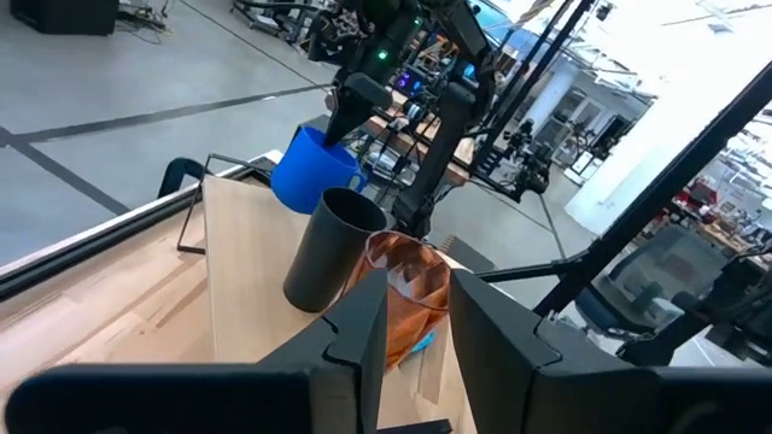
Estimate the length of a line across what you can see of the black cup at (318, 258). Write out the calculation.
Actual span ≈ 14.3 cm
Endpoints: (289, 301), (363, 197)
Span in the image = √((363 − 289)² + (301 − 197)²) = 128 px
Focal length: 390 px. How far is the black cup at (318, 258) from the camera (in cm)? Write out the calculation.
Depth = focal length × actual span ÷ span in the image = 390 × 14.3 ÷ 128 = 43.6 cm
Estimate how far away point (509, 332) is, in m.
0.070
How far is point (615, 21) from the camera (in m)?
4.728
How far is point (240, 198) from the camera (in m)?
0.547
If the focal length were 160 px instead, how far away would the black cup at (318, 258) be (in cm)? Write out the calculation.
Depth = focal length × actual span ÷ span in the image = 160 × 14.3 ÷ 128 = 17.9 cm
